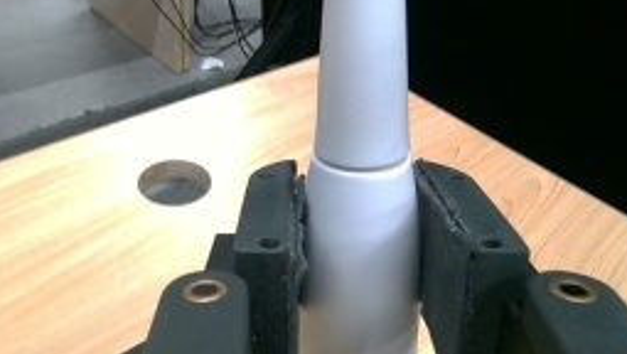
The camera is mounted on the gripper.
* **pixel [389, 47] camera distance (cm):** 8.7
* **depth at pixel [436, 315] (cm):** 9.0
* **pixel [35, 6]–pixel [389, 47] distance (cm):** 212.5
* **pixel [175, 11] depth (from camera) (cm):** 152.6
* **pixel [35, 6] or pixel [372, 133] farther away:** pixel [35, 6]
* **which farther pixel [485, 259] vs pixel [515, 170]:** pixel [515, 170]
